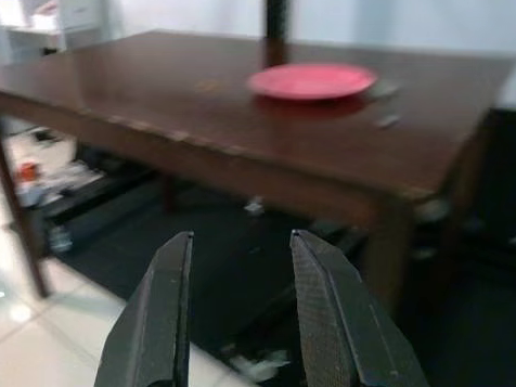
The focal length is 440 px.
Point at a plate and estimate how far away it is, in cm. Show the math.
Position in the image: (312, 78)
Opposite edges: (247, 84), (374, 84)
Apparent size = 374 - 247 = 127 px
Physical size ~ 21.4 cm
Distance from the camera = focal length * physical size / apparent size = 440 * 21.4 / 127 = 74.1 cm
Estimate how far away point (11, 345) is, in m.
1.111
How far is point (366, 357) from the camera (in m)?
0.069
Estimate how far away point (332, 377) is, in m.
0.075
